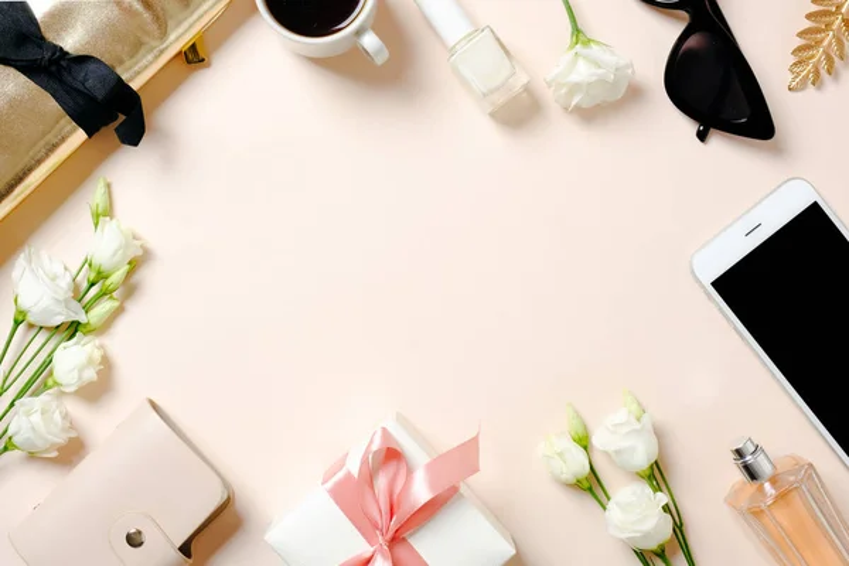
the flower bud @ 565,460 longest visible dimension ... 3.2cm.
estimated depth of the white eustoma flower @ 589,75 ... 64.2cm.
the sunglasses lens overall length ... 4.8cm.
the white eustoma flower @ 589,75 aperture needed ... 4.3cm.
the flower bud @ 565,460 z-depth ... 65.2cm.
